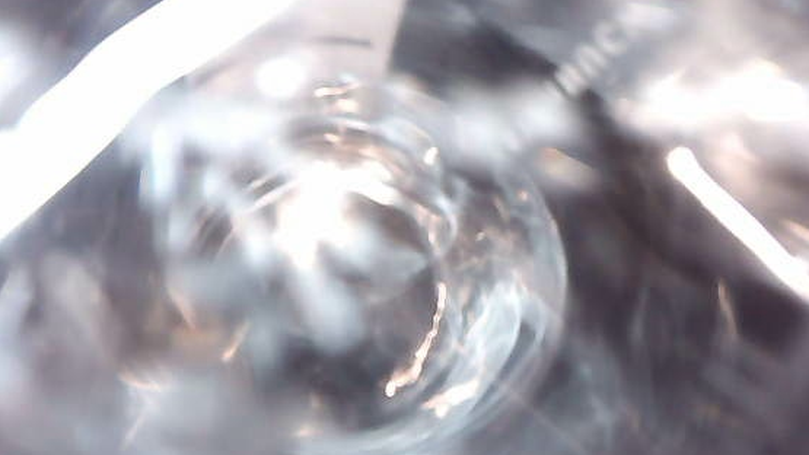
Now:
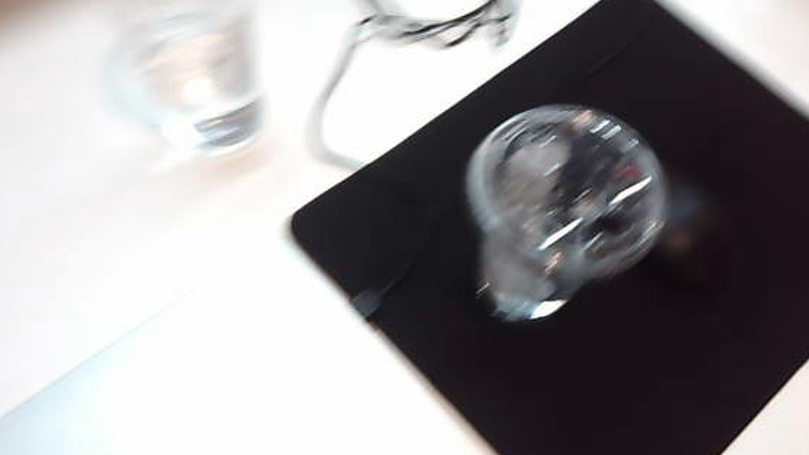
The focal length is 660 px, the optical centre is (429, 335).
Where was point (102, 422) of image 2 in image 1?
out of view
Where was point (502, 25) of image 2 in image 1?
out of view
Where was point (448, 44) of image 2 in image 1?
out of view
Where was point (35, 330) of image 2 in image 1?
out of view
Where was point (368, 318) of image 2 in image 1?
out of view
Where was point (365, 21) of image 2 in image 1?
out of view
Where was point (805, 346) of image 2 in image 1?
out of view
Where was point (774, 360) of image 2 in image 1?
out of view
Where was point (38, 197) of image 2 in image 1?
out of view
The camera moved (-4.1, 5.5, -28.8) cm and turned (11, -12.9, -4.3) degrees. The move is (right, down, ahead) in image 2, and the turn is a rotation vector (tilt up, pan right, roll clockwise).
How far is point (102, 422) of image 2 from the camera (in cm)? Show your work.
In image 1: out of view, so can't triangulate
Estimated depth ≈ 34.8 cm
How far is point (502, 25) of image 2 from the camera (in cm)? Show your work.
In image 1: out of view, so can't triangulate
Estimated depth ≈ 50.1 cm
